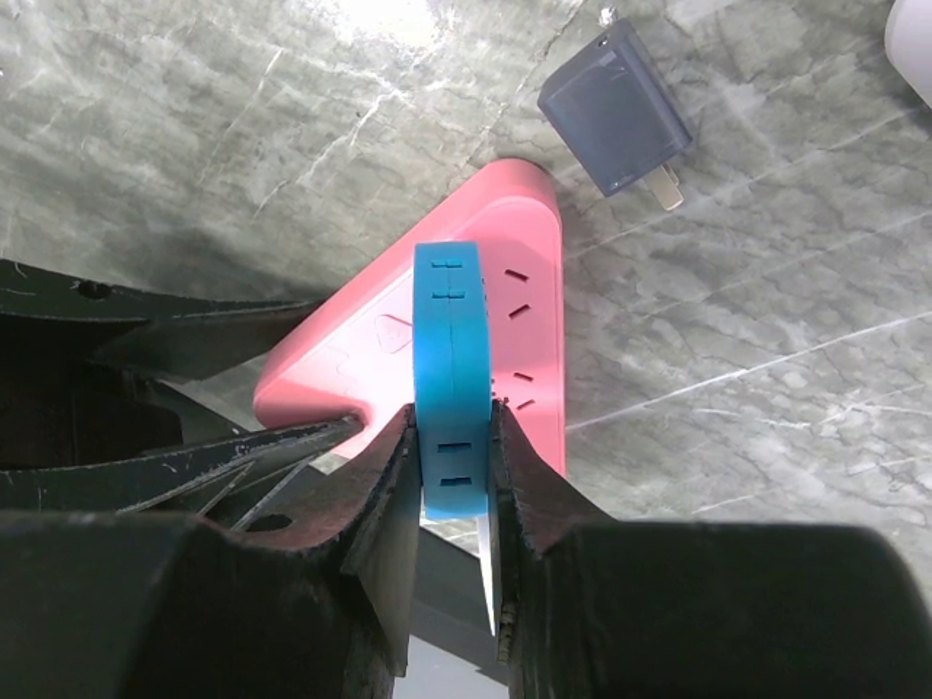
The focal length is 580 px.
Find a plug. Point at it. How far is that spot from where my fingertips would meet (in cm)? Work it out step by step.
Where the fingertips would meet: pixel (456, 418), depth ≈ 14.9 cm
Plug: pixel (609, 105), depth ≈ 14.6 cm
Forward = object depth − fingertip depth = 14.6 − 14.9 = -0.3 cm
Right of the fingertips ≈ 3.9 cm
Down from the fingertips ≈ -8.0 cm
Total distance = √(forward² + right² + down²) = √((-0.3)² + 3.9² + (-8.0)²) = 8.9 cm
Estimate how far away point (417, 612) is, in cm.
39.2
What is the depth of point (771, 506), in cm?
27.1
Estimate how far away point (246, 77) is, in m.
0.186
